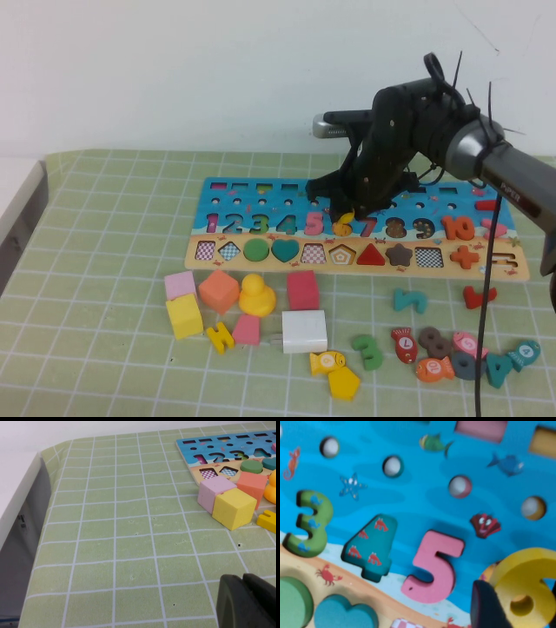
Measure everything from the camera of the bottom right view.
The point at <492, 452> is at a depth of 0.146 m.
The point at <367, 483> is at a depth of 0.157 m.
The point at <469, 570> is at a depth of 0.150 m.
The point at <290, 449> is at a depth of 0.164 m.
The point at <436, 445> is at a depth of 0.150 m.
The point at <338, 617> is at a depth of 0.157 m.
